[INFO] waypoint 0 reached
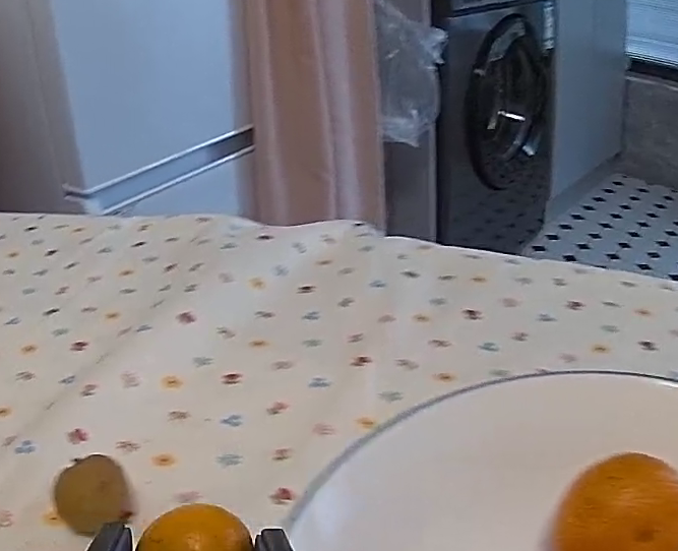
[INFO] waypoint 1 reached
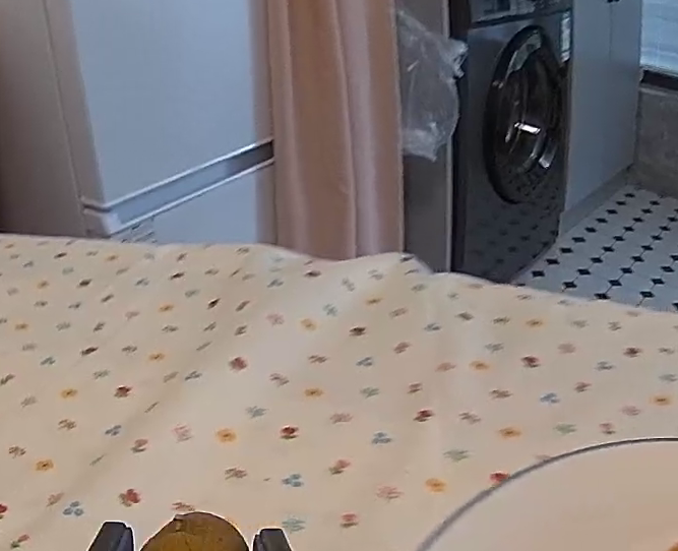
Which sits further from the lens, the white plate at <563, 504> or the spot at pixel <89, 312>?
The spot at pixel <89, 312>

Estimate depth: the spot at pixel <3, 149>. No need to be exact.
Approx. 102 centimeters

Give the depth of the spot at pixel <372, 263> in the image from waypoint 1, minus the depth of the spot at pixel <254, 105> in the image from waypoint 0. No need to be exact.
-72 centimeters

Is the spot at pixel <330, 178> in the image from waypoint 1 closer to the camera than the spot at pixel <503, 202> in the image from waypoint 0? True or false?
True

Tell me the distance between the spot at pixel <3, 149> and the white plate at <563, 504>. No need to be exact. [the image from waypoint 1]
Approx. 100 centimeters

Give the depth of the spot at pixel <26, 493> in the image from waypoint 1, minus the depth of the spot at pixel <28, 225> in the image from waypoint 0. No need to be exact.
-22 centimeters

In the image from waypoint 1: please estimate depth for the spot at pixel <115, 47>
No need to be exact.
Approx. 89 centimeters

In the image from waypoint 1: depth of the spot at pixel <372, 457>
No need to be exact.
Approx. 29 centimeters

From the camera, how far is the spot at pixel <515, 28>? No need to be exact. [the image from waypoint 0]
Approx. 173 centimeters

